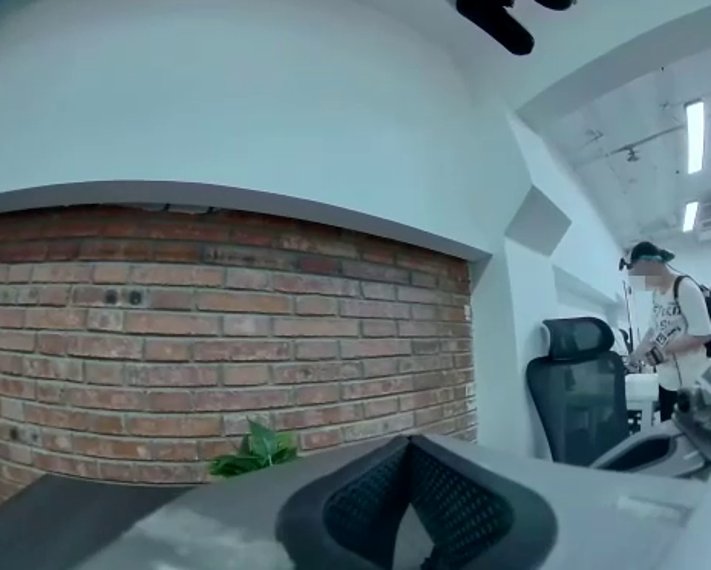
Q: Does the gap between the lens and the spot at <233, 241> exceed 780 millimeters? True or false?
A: False.
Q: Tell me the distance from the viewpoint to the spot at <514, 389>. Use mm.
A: 606 millimeters.
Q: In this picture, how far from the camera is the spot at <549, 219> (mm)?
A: 717 millimeters.
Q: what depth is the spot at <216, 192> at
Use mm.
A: 483 millimeters.
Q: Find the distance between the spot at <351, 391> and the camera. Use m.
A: 0.587 meters.
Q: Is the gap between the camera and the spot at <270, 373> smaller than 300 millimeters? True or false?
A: False.
